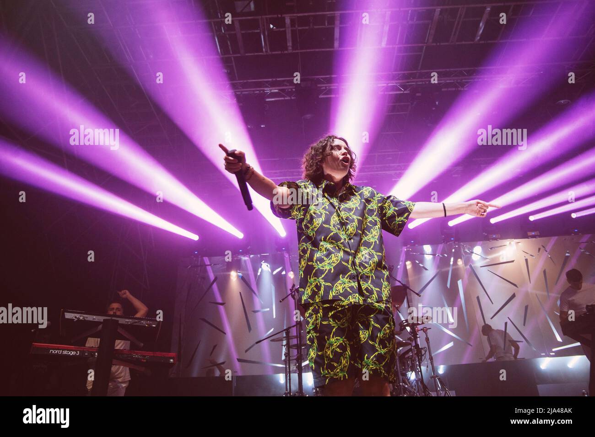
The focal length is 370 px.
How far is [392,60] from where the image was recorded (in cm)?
645

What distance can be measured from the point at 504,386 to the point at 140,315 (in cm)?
648

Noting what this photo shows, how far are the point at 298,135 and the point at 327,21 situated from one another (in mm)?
2549

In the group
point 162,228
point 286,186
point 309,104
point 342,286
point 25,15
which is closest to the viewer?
point 342,286

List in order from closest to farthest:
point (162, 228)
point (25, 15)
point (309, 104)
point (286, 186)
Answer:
point (286, 186)
point (25, 15)
point (309, 104)
point (162, 228)

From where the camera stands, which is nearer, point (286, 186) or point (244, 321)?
point (286, 186)

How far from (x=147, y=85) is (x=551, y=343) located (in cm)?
968

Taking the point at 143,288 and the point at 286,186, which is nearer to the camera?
the point at 286,186

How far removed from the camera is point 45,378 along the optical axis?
5078 millimetres

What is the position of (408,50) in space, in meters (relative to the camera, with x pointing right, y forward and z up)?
(1.96, 6.55, 2.96)

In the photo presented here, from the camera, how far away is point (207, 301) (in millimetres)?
8906

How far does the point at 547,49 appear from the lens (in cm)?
631

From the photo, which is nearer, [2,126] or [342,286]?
[342,286]

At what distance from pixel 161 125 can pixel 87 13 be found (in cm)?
233

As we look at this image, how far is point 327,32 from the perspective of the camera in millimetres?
6117

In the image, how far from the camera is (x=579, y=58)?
6414 mm

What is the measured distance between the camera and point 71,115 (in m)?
5.56

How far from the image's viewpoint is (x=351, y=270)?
5.28 feet

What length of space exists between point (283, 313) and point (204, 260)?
239cm

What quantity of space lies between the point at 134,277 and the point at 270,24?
213 inches

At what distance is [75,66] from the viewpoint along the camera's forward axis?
570 centimetres

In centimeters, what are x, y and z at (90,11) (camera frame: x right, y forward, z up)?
(-297, 532, 297)

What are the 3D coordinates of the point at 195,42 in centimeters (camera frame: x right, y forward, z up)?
(-167, 605, 287)
